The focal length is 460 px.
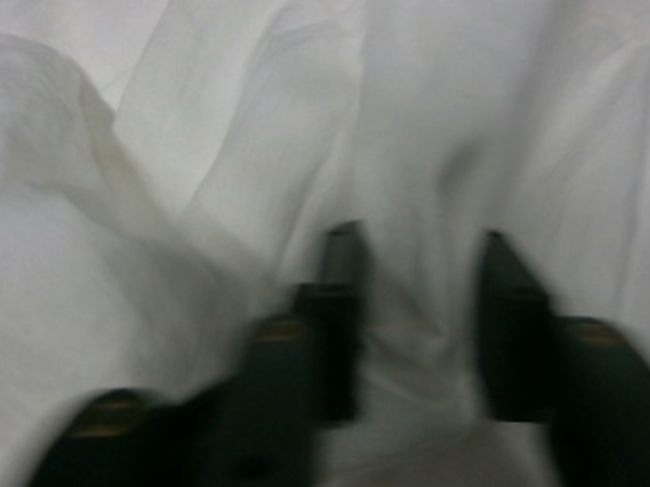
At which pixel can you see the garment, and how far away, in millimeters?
[184,147], 155 millimeters

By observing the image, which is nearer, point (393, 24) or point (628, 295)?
point (628, 295)

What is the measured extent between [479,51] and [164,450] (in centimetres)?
13.7

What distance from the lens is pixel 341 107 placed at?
145 millimetres

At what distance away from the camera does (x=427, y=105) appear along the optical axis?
5.31 inches

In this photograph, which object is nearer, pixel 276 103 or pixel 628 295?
pixel 628 295

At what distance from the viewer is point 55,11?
18.5 centimetres

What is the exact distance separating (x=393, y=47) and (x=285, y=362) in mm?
121

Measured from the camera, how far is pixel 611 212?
0.115 m

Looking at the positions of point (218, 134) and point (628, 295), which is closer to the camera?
point (628, 295)

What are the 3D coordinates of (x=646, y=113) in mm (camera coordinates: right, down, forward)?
(97, -39, 128)

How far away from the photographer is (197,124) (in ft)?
0.516

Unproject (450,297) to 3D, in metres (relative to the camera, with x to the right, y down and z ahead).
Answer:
(0.031, 0.013, 0.110)

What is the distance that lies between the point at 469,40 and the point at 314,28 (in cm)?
5.6

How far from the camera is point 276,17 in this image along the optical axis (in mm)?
168

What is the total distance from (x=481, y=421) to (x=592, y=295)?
44 millimetres

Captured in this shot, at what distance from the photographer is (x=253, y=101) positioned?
6.02 inches

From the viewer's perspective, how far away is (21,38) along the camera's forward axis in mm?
183
